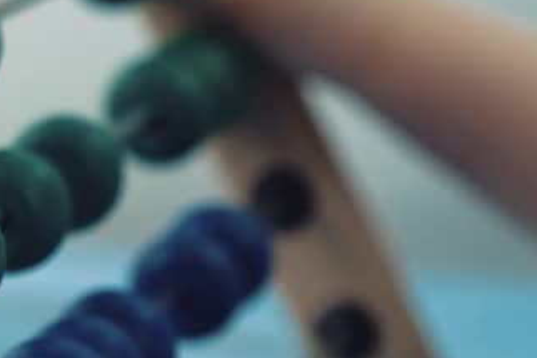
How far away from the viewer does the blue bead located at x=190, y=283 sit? 25 in
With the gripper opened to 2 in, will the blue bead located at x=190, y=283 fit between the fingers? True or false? true
